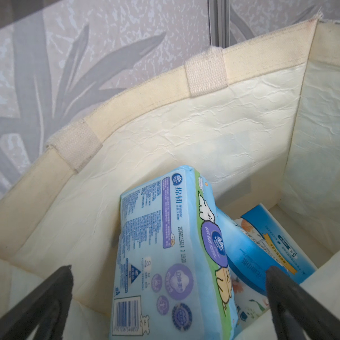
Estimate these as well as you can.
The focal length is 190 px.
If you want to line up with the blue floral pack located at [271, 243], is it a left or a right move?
Right.
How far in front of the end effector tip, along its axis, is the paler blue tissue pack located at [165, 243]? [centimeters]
5.6 centimetres.
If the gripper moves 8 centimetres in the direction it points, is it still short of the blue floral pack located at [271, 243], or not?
Yes.
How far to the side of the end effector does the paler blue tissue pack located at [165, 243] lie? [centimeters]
Left 0.5 centimetres.
